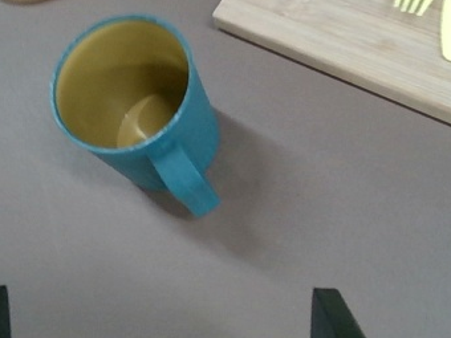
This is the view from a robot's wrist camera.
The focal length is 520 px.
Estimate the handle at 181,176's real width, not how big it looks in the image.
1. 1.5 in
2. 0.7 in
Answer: 2.
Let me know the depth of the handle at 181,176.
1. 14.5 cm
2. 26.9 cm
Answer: 2.
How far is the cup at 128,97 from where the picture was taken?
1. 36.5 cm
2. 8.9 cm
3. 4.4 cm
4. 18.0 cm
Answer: 1.
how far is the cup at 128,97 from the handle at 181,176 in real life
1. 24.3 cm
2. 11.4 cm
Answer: 2.
